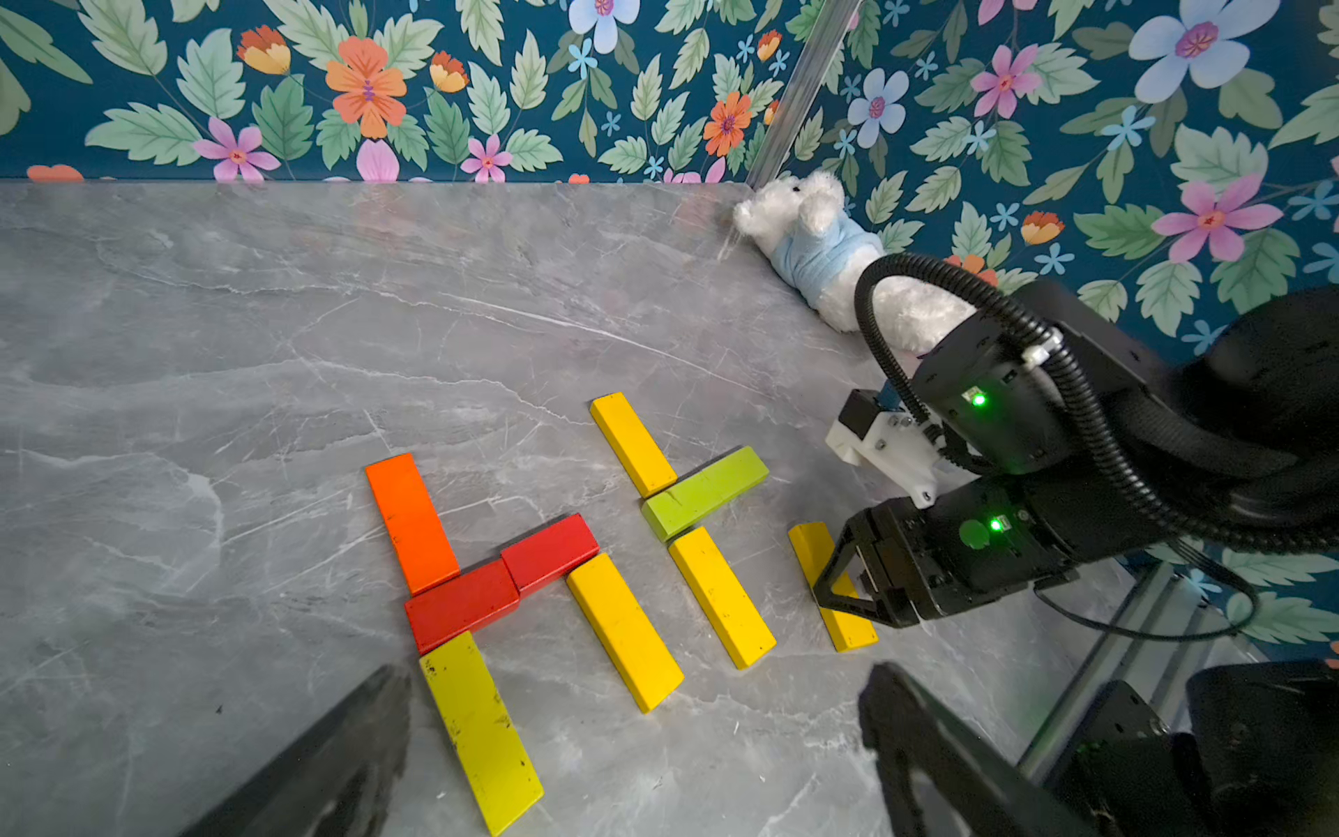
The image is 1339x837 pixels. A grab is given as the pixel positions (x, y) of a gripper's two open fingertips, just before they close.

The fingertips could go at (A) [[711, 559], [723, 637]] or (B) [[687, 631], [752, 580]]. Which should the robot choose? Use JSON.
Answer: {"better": "B", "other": "too_narrow"}

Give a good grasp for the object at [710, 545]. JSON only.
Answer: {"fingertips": [[687, 641], [743, 559]]}

